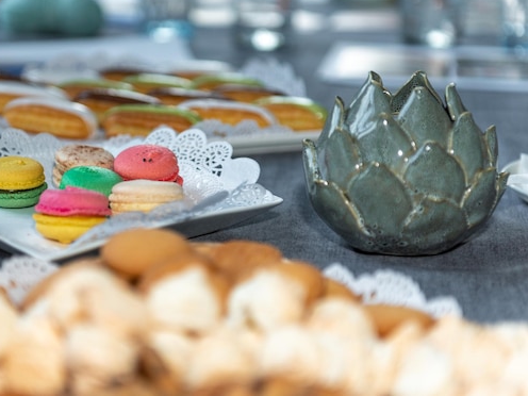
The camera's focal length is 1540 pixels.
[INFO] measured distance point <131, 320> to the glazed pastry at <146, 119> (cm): 49.8
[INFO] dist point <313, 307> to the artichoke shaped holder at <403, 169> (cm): 19.0
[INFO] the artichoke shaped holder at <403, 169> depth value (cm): 94.4
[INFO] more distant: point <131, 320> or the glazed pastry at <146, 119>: glazed pastry at <146, 119>
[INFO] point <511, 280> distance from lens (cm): 94.6
